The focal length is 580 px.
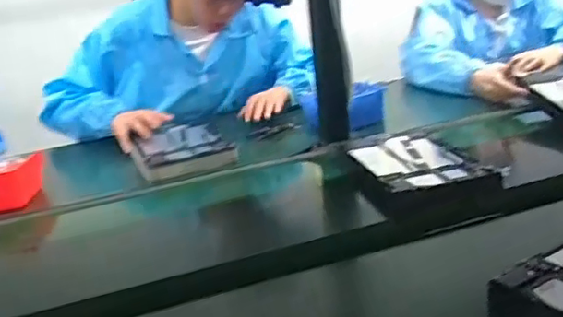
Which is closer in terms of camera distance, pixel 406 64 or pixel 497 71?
pixel 497 71

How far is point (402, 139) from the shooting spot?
0.961 m

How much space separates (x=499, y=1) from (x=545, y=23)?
0.147 m

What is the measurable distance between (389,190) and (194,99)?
0.677 m

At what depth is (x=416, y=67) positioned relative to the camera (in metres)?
1.378

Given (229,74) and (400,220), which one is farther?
(229,74)

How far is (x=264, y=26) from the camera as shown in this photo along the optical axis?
4.241 ft

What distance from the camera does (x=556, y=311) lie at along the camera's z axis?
499mm

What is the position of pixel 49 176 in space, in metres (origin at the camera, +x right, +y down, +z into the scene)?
(-0.512, 0.039, 1.248)

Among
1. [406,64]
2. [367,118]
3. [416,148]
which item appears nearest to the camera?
[416,148]

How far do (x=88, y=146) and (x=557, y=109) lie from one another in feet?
2.941

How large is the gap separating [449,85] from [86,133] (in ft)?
2.493

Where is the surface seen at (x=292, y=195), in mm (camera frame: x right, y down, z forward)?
(24, 86, 1341)

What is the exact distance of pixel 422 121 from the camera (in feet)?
4.577

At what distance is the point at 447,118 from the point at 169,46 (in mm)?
628

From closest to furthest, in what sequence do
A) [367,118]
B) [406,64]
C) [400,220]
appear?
[400,220], [367,118], [406,64]

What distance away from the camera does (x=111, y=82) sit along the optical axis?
1.281 metres

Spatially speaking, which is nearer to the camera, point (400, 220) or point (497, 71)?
point (400, 220)

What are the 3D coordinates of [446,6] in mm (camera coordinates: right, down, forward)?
(418, -386, 1533)

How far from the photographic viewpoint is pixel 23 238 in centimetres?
90.8

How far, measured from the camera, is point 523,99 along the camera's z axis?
3.642 feet

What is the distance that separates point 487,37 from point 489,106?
0.405 metres

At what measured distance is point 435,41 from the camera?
1439 millimetres
